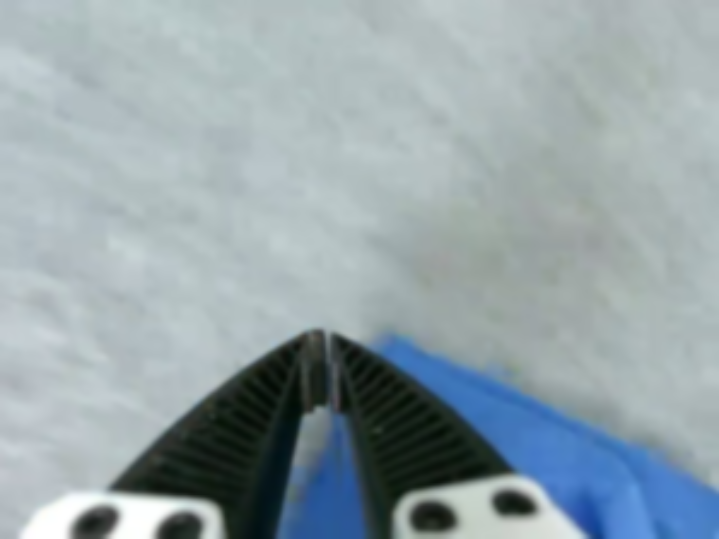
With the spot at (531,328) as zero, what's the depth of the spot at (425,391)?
around -10.5cm
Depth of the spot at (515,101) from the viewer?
around 19.1cm
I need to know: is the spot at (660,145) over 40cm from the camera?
no
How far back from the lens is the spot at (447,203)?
around 19.1cm
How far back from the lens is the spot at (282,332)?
around 18.9cm
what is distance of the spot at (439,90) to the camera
around 18.5cm
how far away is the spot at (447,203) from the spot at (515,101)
around 4.5cm
